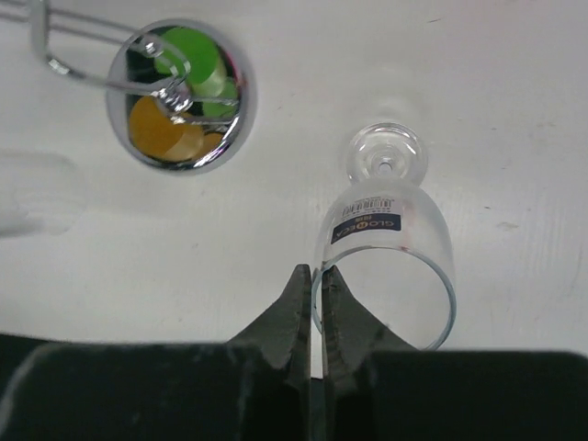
The distance from the camera to the spot at (101, 241) is 428 mm.
The spot at (245, 231) is at a depth of 395 mm.
The distance from the camera to the spot at (485, 237) is 349 mm.
The distance from the camera to the spot at (175, 310) is 416 mm.
Along the camera's viewing axis, the spot at (207, 121) is 378 mm out.
Looking at the spot at (461, 124) and the spot at (294, 354), the camera sits closer to the spot at (294, 354).
